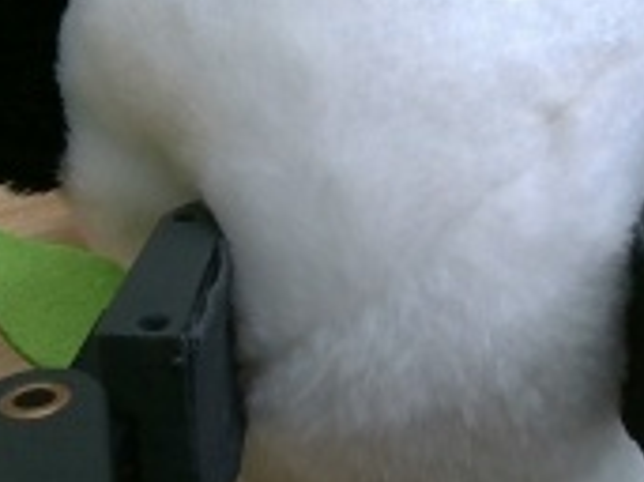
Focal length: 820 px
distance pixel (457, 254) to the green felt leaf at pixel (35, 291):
7.4 centimeters.
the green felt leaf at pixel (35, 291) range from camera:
13.6 centimeters.
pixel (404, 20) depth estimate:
9.6 centimeters.
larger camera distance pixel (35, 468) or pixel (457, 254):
Pixel (457, 254).
